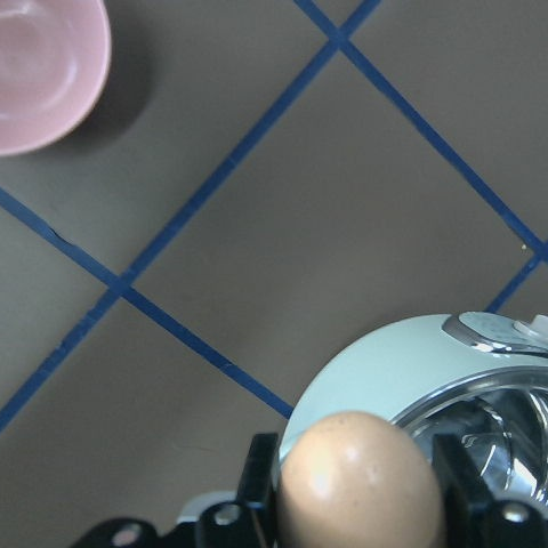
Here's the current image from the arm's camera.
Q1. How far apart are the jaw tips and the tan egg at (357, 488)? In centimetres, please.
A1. Close to 3 centimetres.

